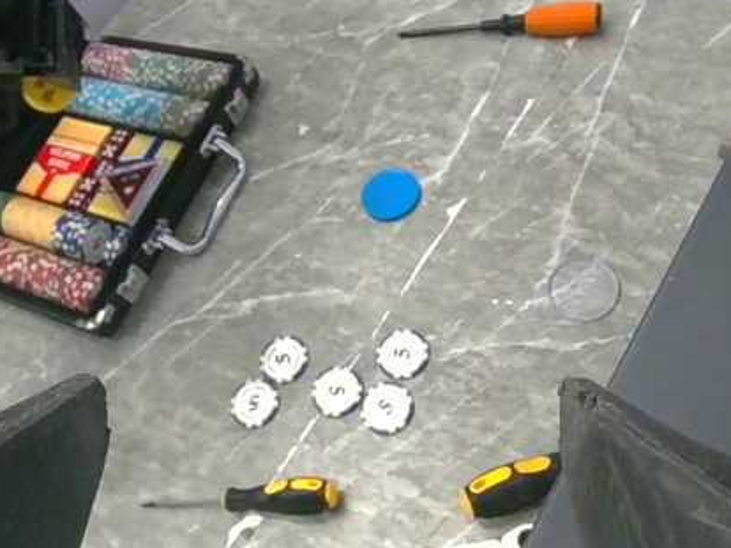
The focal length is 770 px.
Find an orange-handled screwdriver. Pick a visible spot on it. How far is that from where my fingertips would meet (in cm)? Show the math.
Where the fingertips would meet: pixel (328, 390), depth ≈ 14.9 cm
Orange-handled screwdriver: pixel (560, 18), depth ≈ 66.6 cm
Ahead = object depth − fingertip depth = 66.6 − 14.9 = 51.7 cm
Right of the fingertips ≈ 18.2 cm
Down from the fingertips ≈ -25.8 cm
Straight-line distance = √(ahead² + right² + down²) = √(51.7² + 18.2² + (-25.8)²) = 60.6 cm
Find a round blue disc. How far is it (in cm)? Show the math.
Location: (392, 190)
Opposite edges: (362, 194), (421, 194)
Apparent span = 421 − 362 = 59 px
Real span ≈ 5.0 cm
Distance from the camera = focal length × real span / apparent span = 770 × 5.0 / 59 = 65.3 cm
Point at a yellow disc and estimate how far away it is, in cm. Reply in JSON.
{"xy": [50, 92], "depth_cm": 59.7}
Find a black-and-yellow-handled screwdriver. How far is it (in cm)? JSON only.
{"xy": [304, 495], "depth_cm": 52.9}
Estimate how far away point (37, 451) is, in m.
0.117
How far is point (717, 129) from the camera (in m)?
0.595
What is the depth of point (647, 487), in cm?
10.1
